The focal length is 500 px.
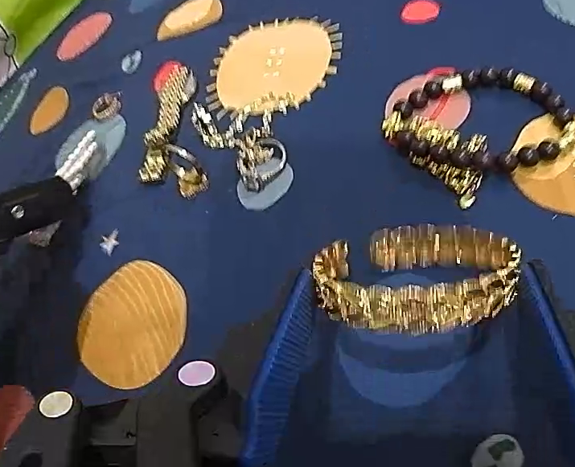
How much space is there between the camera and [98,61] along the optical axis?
304 mm

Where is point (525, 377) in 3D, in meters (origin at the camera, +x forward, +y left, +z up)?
(0.128, -0.065, -0.044)

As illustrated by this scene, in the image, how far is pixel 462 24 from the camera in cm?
20.7

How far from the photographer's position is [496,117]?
175 mm

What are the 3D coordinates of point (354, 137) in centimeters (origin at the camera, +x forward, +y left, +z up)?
(19.6, -2.6, 3.9)

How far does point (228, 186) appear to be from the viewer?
20.5 centimetres

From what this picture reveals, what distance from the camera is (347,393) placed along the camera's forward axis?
147mm

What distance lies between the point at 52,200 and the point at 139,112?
0.257ft

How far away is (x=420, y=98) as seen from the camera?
0.190 meters

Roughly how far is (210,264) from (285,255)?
31 mm

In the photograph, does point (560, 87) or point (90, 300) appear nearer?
point (560, 87)

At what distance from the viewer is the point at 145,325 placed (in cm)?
18.5

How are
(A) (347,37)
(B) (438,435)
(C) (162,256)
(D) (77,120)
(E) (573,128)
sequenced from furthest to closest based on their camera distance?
(D) (77,120), (A) (347,37), (C) (162,256), (E) (573,128), (B) (438,435)

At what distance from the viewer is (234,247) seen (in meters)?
0.189

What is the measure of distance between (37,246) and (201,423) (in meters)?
0.191

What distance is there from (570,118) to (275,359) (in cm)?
14.3

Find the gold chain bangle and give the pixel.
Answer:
(416, 295)

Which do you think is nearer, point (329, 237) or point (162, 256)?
point (329, 237)
